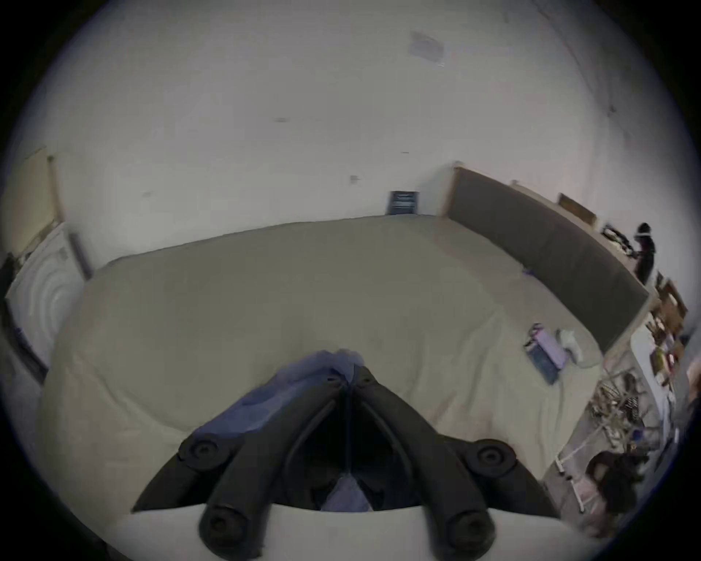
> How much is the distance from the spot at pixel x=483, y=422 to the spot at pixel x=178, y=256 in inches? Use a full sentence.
As the crow flies, the spot at pixel x=483, y=422 to the spot at pixel x=178, y=256 is 42.9 inches.
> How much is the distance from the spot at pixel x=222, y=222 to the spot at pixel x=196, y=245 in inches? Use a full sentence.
As the crow flies, the spot at pixel x=222, y=222 to the spot at pixel x=196, y=245 is 6.4 inches.
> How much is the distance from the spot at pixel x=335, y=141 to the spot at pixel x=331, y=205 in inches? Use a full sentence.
As the crow flies, the spot at pixel x=335, y=141 to the spot at pixel x=331, y=205 is 12.2 inches.
